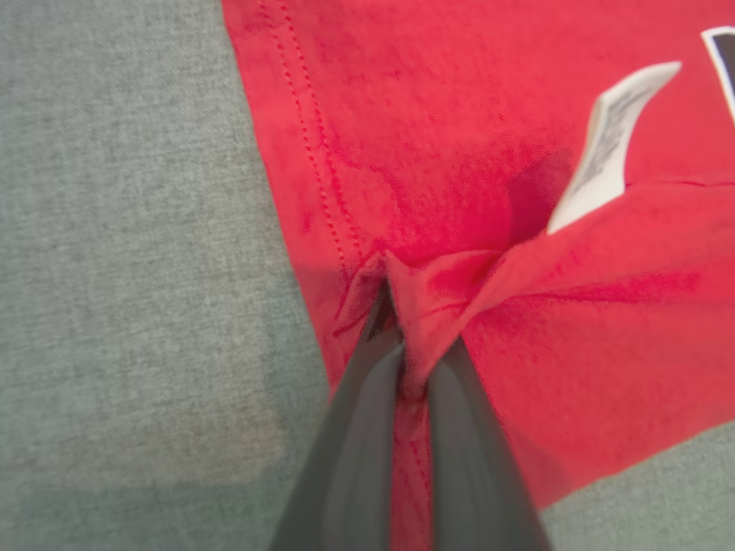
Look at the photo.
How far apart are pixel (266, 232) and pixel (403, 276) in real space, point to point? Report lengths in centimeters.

3.8 cm

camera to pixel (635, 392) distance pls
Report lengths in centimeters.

10.4 cm

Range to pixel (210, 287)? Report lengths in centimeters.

9.9 cm

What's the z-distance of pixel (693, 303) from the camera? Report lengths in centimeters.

10.5 cm

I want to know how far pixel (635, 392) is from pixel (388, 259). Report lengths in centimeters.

8.5 cm

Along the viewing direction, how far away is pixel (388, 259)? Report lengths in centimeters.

9.7 cm

